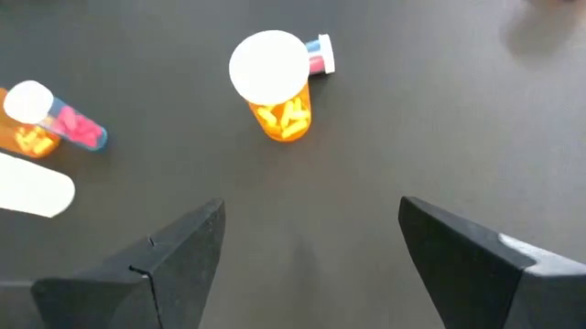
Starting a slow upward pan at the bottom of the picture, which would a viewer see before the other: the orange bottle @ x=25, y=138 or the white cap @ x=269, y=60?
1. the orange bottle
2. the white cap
1.
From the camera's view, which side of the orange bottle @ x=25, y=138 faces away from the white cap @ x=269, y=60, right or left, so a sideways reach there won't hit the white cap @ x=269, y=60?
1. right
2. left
2.
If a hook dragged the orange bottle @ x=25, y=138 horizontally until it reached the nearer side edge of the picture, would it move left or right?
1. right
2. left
2.
